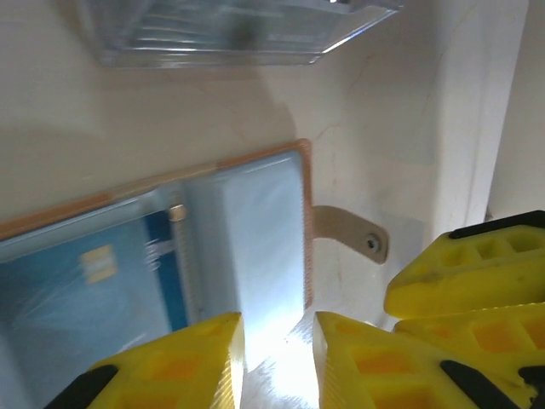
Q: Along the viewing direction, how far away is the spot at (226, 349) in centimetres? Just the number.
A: 7.0
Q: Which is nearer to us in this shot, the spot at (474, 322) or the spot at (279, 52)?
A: spot at (474, 322)
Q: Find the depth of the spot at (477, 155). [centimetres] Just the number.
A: 43.1
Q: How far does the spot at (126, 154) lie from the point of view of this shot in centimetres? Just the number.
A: 11.2
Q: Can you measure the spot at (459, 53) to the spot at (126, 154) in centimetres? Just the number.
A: 31.9
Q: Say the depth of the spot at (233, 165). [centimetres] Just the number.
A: 14.6
